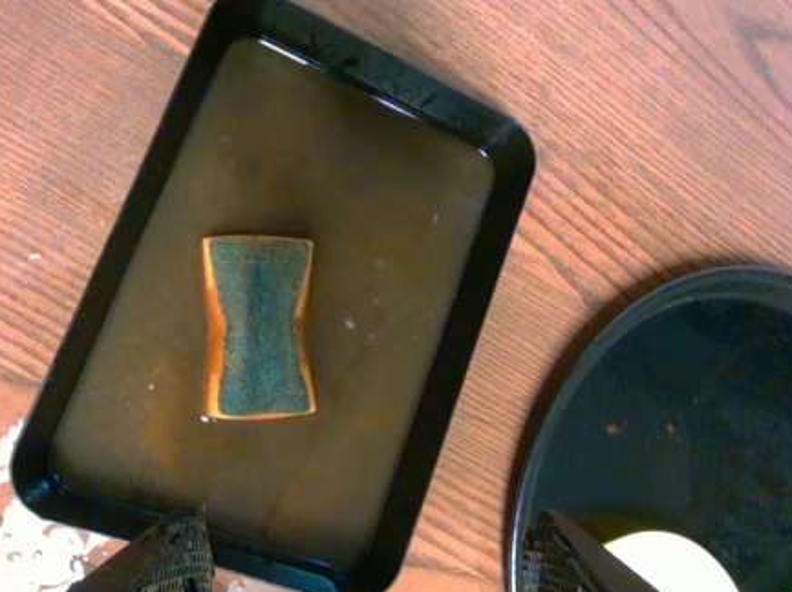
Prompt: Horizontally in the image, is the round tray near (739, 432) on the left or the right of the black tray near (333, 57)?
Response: right

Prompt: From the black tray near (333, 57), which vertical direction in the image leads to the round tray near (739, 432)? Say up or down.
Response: down

